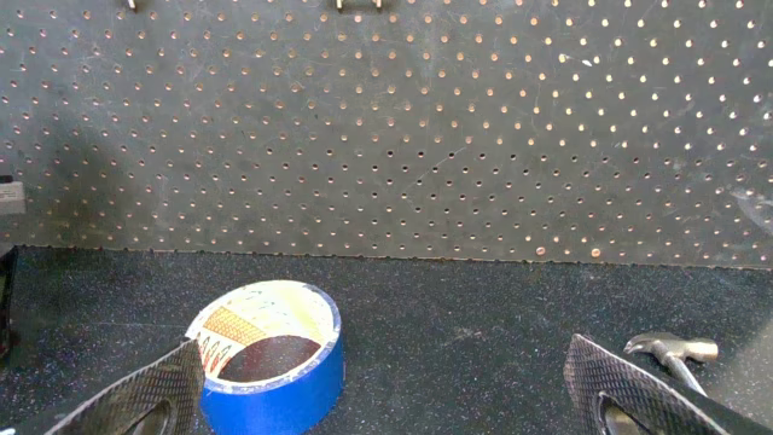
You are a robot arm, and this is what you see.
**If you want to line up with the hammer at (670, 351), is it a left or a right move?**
right

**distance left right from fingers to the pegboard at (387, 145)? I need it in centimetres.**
1.6 centimetres left

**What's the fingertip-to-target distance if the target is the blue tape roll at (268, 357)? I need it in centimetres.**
20.4 centimetres

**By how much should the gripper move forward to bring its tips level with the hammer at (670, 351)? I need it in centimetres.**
12.2 centimetres

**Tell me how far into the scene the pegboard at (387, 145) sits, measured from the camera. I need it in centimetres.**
34.0 centimetres

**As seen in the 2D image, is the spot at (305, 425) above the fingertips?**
no

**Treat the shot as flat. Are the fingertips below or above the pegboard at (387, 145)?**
below

